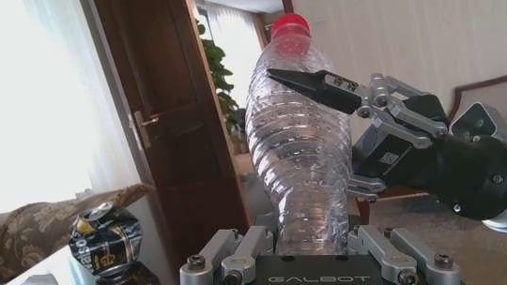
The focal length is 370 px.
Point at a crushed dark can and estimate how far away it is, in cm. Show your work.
Pixel: (105, 237)
Endpoints: (81, 214), (131, 263)
Span in pixels = √((131 - 81)² + (263 - 214)²) = 70 px
Physical span ≈ 10.3 cm
Depth = focal length · physical span / span in pixels = 370 · 10.3 / 70 = 54.4 cm
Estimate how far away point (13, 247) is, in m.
1.42
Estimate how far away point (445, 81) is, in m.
2.45
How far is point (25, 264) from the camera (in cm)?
140.9
